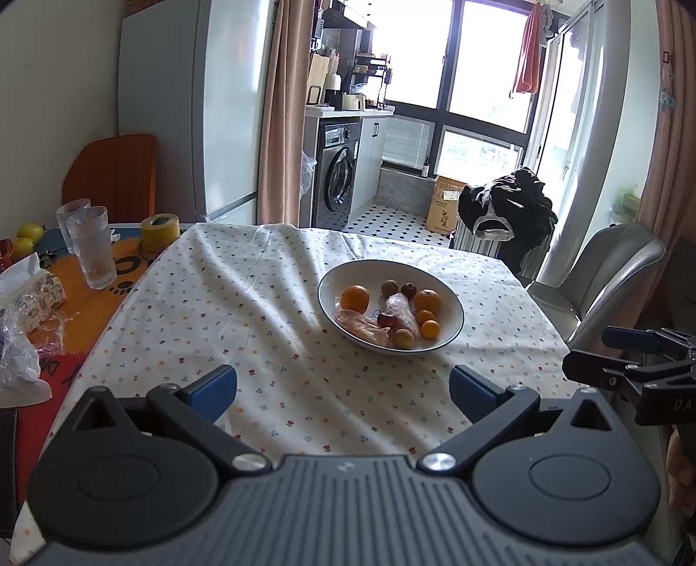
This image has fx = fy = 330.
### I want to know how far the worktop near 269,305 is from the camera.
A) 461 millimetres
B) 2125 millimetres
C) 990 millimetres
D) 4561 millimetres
A) 461 millimetres

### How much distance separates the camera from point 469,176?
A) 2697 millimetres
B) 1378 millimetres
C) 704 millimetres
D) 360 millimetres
A) 2697 millimetres

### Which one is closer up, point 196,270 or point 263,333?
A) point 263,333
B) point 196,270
A) point 263,333

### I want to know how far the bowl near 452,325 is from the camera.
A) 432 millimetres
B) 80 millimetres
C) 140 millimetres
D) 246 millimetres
A) 432 millimetres

